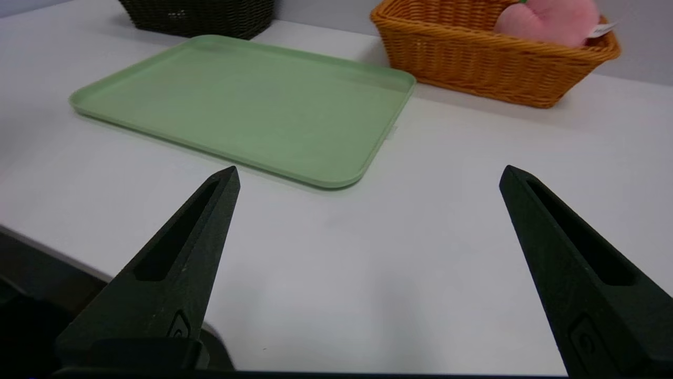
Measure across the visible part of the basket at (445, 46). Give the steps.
Real size ≈ 26.0 cm
Edge pixels: (372, 20), (594, 68)
Size in the image = √((594 - 372)² + (68 - 20)²) = 227 px
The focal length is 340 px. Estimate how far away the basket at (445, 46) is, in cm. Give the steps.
Depth = focal length · real size / size in the image = 340 · 26.0 / 227 = 38.9 cm
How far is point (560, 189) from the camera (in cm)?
32.4
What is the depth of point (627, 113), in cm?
43.8
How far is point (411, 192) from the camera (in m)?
0.316
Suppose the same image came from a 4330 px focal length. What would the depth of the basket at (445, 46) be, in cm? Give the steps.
Depth = focal length · real size / size in the image = 4330 · 26.0 / 227 = 495.9 cm
